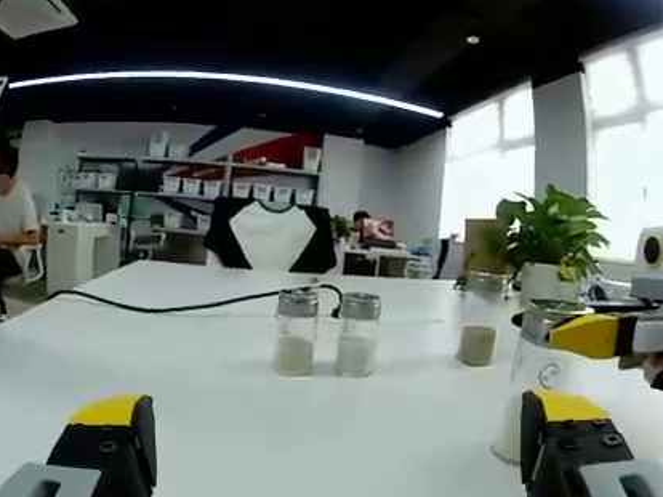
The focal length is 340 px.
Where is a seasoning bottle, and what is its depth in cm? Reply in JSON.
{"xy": [300, 305], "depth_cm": 34.2}
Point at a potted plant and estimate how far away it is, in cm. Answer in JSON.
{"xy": [551, 244], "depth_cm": 80.3}
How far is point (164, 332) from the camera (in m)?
0.408
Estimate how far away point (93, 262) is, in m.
2.836
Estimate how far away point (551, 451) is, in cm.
6.3
